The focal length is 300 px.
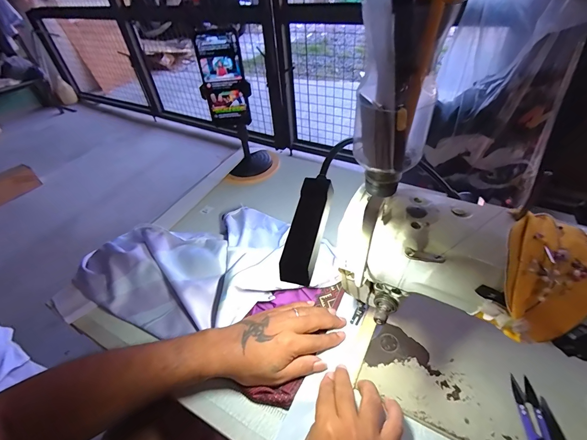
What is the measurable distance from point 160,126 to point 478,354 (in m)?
2.689

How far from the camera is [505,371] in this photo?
361 mm

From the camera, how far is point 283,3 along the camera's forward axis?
1609mm

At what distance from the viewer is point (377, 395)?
317 millimetres

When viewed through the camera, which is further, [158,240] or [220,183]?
[220,183]

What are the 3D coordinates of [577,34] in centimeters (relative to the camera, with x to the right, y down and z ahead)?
(97.1, -63.7, 102.3)

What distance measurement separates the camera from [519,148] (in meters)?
1.238

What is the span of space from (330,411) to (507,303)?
19.5 centimetres

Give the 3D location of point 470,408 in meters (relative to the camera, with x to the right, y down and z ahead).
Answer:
(0.200, 0.212, 0.337)

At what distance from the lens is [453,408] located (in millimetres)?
338

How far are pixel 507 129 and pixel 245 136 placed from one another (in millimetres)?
1129

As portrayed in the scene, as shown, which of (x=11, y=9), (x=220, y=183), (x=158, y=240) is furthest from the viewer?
(x=11, y=9)

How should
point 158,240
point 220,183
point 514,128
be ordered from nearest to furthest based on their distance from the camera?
point 158,240 → point 220,183 → point 514,128

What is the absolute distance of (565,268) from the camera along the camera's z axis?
212mm

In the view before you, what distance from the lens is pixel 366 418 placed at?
11.58 inches

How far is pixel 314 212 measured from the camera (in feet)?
0.756

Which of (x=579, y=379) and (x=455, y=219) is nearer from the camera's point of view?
(x=455, y=219)

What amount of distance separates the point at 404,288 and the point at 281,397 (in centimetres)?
19.6

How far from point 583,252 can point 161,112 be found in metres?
2.898

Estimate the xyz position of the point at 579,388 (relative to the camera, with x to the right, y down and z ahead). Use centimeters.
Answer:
(32.4, 19.1, 33.9)

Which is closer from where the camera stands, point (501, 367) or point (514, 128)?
point (501, 367)

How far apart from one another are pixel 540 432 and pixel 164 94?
286.1cm

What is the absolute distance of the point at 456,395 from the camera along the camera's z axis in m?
0.347
